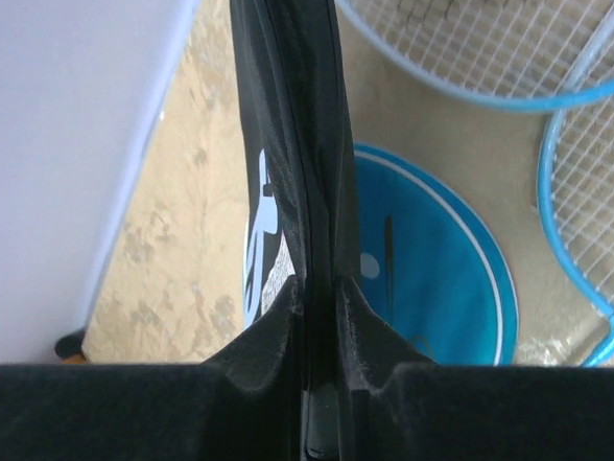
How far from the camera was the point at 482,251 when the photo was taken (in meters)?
0.28

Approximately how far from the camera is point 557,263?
0.878 feet

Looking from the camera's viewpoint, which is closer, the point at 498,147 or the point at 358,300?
the point at 358,300

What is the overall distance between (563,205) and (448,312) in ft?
0.33

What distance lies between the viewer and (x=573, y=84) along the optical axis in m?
0.23

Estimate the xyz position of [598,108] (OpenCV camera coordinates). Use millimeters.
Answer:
(154, -65, 232)

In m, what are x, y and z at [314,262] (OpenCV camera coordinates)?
(0.002, 0.009, 0.129)

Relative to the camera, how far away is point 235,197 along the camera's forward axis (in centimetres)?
43.7

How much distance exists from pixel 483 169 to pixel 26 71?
35.0 cm

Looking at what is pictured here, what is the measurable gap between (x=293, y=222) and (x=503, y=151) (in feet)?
0.61

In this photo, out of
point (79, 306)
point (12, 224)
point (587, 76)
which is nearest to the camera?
point (587, 76)

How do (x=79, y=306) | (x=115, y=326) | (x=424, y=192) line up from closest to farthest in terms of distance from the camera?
(x=424, y=192)
(x=115, y=326)
(x=79, y=306)

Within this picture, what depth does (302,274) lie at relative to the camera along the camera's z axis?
135mm

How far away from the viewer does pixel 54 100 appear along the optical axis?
1.315 feet

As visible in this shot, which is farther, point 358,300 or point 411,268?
point 411,268

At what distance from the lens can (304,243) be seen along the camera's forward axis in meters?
0.13

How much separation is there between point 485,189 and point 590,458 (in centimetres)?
27.4

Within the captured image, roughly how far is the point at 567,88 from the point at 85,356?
85.1cm

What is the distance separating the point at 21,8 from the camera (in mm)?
322

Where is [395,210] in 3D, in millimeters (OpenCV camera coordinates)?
(61, -14, 312)

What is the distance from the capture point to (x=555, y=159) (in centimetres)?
25.2

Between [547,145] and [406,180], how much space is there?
87 millimetres

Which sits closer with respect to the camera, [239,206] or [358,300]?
[358,300]
